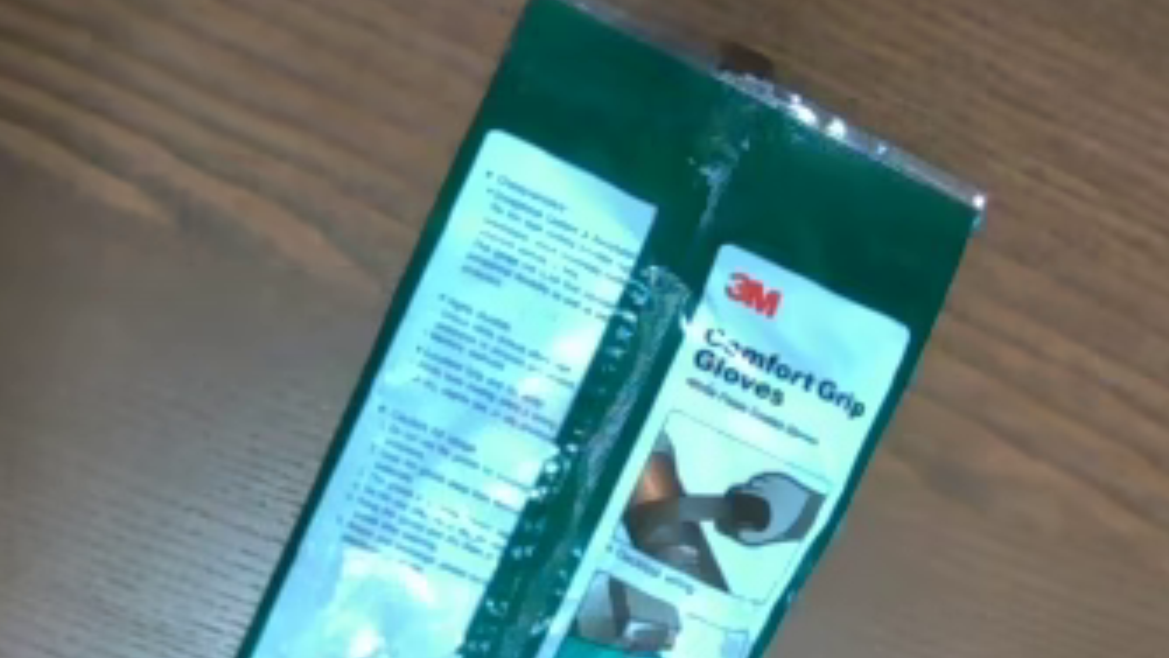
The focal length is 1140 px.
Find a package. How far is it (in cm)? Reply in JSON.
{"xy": [670, 299], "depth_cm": 30.6}
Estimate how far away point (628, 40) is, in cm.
31.3
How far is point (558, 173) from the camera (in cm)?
30.7
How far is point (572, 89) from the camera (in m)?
0.31
